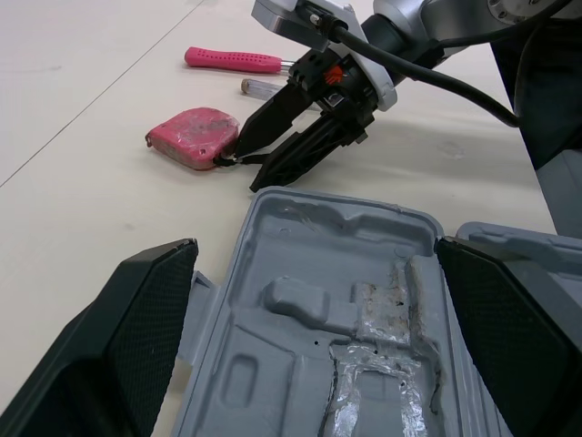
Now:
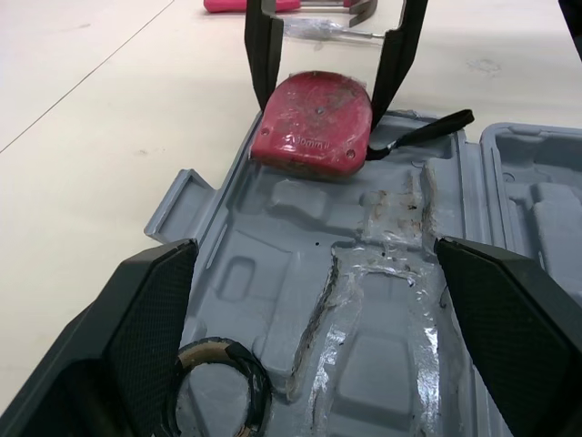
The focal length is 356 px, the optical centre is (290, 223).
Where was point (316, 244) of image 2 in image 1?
[316, 343]
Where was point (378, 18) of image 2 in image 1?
hidden
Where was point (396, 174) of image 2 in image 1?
[382, 266]
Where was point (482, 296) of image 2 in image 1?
on the gripper
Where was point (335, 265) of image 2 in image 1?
[336, 369]
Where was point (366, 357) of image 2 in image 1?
out of view
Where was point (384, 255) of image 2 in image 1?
[376, 353]
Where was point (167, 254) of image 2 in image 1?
on the gripper
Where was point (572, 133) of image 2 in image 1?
[530, 236]
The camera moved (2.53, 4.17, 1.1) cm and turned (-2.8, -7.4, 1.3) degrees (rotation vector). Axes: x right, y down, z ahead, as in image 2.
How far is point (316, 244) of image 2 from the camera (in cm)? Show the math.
Match in image 1: (316, 343)
Lens distortion: small
Corrected for the turn = (316, 343) rotated by (2.8, 7.4, -1.3) degrees = (365, 325)
Shift in y = 325 − 244 = 81 px
Pixels from centre = 325 − 223 = 102 px
Depth = (focal length × move down − pixels from centre × move ahead) / shift = (356 × 4.17 − 102 × 1.1) / 81 = (1484.52 − 112.2) / 81 = 1372.32 / 81 = 16.9 cm
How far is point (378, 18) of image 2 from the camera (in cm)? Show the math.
Match in image 1: hidden, so can't triangulate
Depth ≈ 35.1 cm
